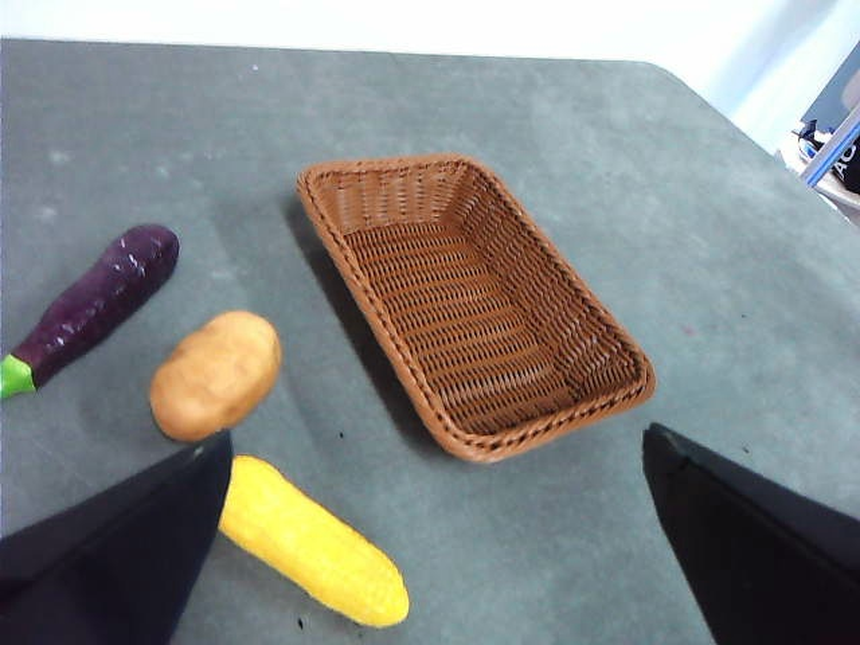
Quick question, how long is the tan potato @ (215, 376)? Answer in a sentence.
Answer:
That's around 0.091m.
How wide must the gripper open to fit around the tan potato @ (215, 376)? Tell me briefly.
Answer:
Maybe 0.060m.
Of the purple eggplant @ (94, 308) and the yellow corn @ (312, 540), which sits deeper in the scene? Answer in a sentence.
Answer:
It would be the purple eggplant.
